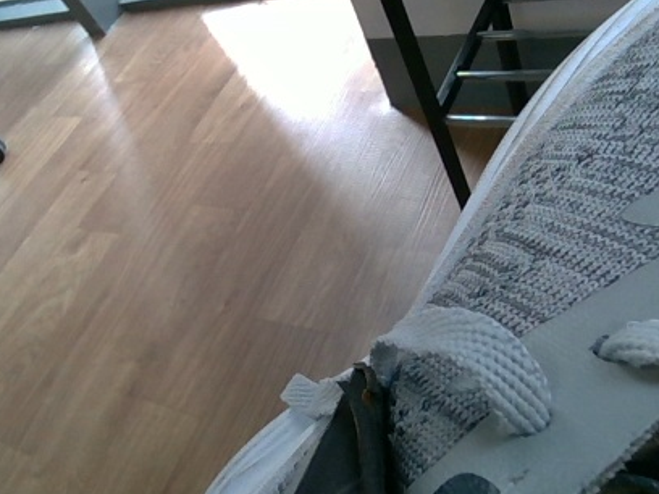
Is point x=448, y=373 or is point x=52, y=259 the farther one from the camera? Point x=52, y=259.
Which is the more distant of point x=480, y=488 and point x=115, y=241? Point x=115, y=241.
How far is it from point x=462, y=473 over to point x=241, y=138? 40.4 inches.
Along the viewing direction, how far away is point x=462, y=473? 2.9 inches.
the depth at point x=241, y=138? 41.9 inches.
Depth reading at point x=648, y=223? 3.4 inches.
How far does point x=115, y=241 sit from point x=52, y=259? 5.1 inches.
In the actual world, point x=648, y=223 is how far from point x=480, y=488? 1.7 inches.
